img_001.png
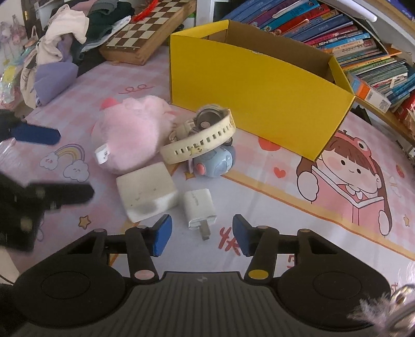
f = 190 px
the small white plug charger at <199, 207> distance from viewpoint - 17cm
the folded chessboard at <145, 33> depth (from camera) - 36cm
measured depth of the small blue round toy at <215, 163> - 19cm
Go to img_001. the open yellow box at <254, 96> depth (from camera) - 22cm
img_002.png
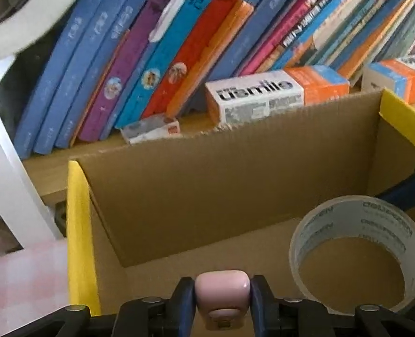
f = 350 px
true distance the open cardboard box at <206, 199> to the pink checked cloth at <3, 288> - 21cm
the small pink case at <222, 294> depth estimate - 13cm
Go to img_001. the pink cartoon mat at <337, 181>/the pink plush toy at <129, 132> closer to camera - the pink plush toy
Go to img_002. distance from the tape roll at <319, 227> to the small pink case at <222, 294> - 11cm
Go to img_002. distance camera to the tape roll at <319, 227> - 21cm
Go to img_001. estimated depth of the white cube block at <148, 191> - 17cm
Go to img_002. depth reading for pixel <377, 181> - 28cm
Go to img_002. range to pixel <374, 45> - 38cm
